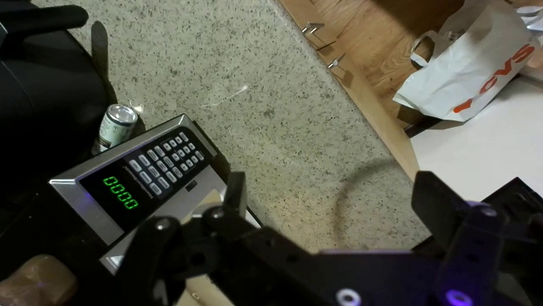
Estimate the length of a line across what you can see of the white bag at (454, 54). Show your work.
Actual size ≈ 31.2 cm
Endpoints: (430, 31), (495, 94)
Size in the image = √((495 - 430)² + (94 - 31)²) = 91 px
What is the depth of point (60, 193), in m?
0.309
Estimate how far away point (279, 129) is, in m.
0.521
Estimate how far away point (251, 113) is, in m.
0.526
